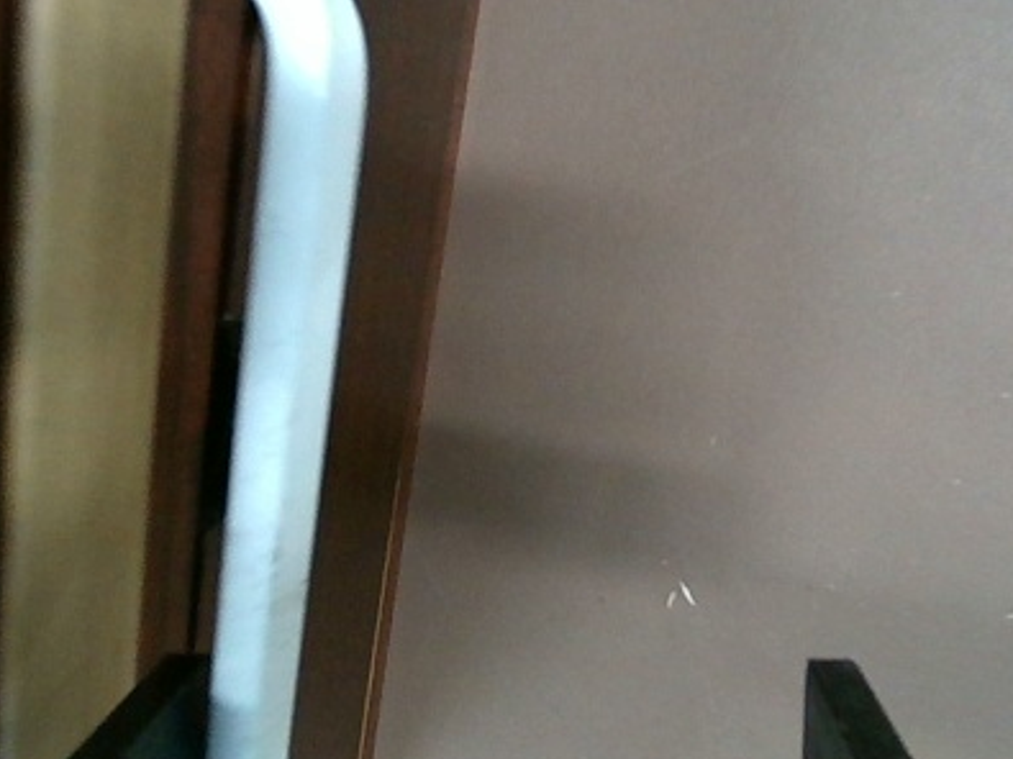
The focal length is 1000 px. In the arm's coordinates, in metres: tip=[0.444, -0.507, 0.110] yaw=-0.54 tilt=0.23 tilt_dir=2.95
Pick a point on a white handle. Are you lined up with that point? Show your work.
White handle: at (306, 11)
Where the gripper would land: (628, 487)
Error right in the image ≈ -0.010 m
Error up in the image ≈ 0.107 m
Image right, in the arm's axes = (cos(yaw), sin(yaw)) = (cos(-0.54), sin(-0.54)) = (0.858, -0.514)
Image up, in the arm's axes = (-sin(yaw), cos(yaw)) = (0.514, 0.858)
Move = error right × image right + error up × image up = -0.010 × (0.858, -0.514) + 0.107 × (0.514, 0.858) = (0.046, 0.097) m
New position = tip + move = (0.444, -0.507) + (0.046, 0.097) = (0.490, -0.410) m
Distance to move = √(0.046² + 0.097²) = 0.107 m
Lined up (within 0.02 m)? 0.107 ≥ 0.02, so no
